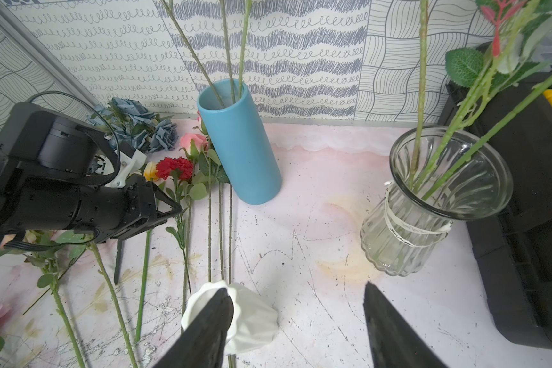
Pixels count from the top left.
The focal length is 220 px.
Q1. The red carnation located at [180, 164], the leaf located at [464, 60]: which is nearer to the fingertips?
A1. leaf

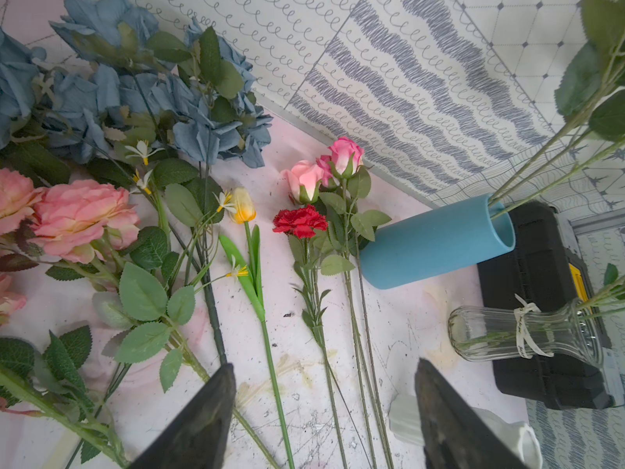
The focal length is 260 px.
Q2. The salmon-pink rose located at [79, 209], the pink flower located at [304, 178]: which is nearer to the fingertips?
A2. salmon-pink rose

